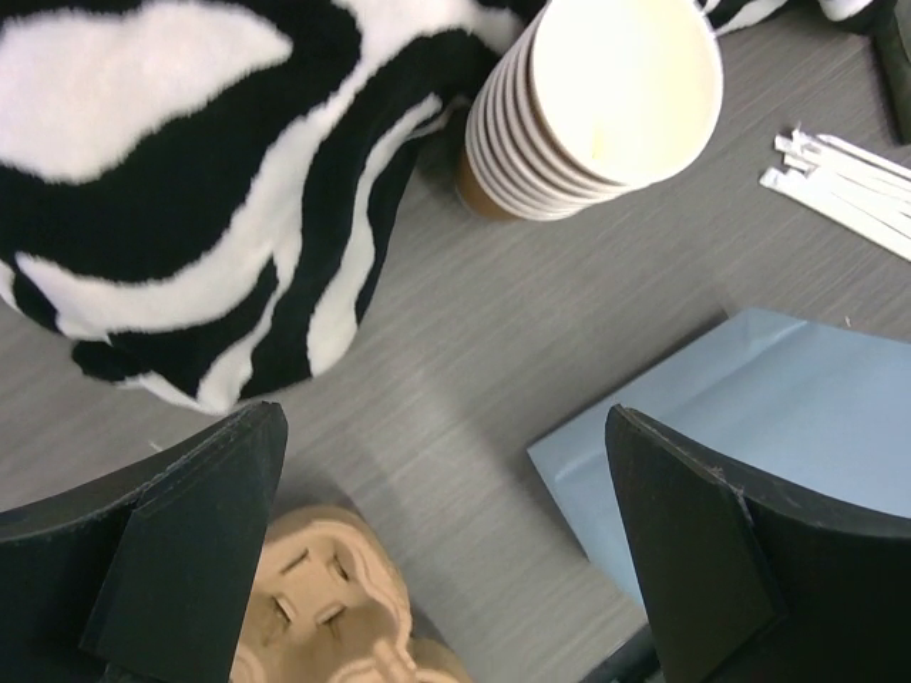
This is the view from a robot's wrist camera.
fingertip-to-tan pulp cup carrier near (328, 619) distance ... 27.4 centimeters
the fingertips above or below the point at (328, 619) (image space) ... above
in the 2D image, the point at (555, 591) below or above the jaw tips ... below
